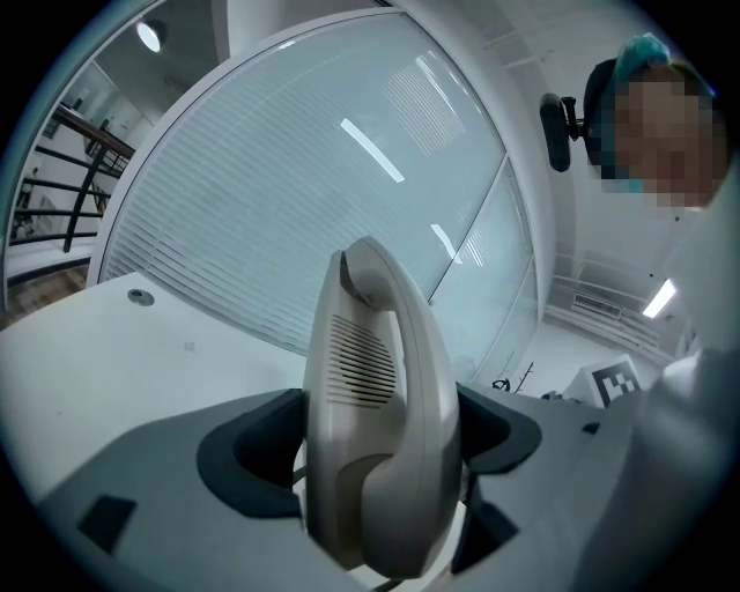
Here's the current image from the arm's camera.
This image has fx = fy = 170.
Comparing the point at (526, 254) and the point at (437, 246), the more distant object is the point at (526, 254).
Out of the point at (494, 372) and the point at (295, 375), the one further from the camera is the point at (494, 372).
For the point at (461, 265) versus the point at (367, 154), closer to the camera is the point at (367, 154).
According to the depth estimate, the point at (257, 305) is 42.8 centimetres from the camera.
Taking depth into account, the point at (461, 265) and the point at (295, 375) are 81.0 centimetres apart.
